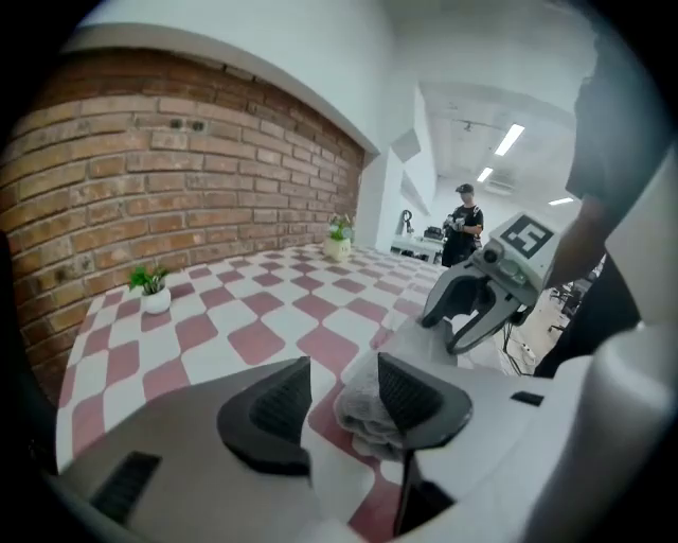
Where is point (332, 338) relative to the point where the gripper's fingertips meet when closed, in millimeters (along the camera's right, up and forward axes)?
(-25, -48, 133)

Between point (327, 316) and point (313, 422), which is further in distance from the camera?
point (327, 316)

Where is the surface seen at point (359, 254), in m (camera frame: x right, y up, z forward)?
(0.086, 0.106, 0.797)

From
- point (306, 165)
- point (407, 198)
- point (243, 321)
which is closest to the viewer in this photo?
point (243, 321)

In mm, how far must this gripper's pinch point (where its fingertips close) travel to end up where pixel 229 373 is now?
169

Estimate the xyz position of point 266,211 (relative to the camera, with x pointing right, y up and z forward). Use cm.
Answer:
(-31.8, 26.6, 60.5)

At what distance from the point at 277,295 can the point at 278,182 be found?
1.731 feet

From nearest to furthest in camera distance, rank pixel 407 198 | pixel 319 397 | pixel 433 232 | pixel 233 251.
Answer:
1. pixel 319 397
2. pixel 233 251
3. pixel 407 198
4. pixel 433 232

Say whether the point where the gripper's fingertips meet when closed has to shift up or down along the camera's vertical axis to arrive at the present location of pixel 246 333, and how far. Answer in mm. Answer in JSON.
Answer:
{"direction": "down", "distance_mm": 40}

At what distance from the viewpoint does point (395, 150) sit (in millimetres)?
1016

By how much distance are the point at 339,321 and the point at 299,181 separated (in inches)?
27.59

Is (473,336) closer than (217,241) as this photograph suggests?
Yes

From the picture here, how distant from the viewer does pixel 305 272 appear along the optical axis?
49.2 cm

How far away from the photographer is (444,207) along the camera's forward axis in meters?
4.50

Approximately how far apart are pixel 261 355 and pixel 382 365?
177 mm

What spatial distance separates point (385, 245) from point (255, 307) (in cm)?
128.3

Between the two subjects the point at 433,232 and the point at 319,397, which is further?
the point at 433,232

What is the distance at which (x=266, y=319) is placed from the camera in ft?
0.86

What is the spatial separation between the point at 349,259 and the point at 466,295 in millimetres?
519

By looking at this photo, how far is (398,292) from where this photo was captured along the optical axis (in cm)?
43.0

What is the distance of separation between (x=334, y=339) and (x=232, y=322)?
178 millimetres

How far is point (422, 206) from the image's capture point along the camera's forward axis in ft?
10.95

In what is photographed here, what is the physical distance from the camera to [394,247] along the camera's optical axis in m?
1.70

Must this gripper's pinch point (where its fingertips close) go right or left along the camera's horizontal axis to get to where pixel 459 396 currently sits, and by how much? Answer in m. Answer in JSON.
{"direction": "right", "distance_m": 0.039}

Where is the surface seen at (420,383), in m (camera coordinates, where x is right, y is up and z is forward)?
(0.037, -0.052, 0.063)

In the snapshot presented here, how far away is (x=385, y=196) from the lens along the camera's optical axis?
111.3 cm

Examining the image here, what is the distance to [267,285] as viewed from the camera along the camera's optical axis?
379 millimetres
